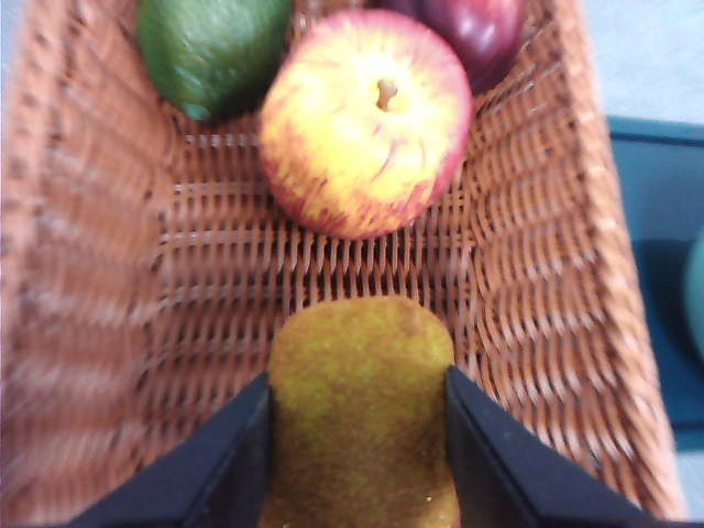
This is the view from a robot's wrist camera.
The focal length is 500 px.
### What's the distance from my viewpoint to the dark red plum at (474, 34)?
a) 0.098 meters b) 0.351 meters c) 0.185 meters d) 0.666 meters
c) 0.185 meters

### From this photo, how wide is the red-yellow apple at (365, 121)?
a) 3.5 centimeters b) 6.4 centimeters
b) 6.4 centimeters

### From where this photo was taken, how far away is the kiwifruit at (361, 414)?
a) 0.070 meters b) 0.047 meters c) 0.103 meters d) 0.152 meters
c) 0.103 meters

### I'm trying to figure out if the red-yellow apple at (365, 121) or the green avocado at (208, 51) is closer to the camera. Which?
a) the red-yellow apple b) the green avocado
a) the red-yellow apple

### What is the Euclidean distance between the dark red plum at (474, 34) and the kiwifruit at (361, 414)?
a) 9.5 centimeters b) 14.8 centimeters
b) 14.8 centimeters

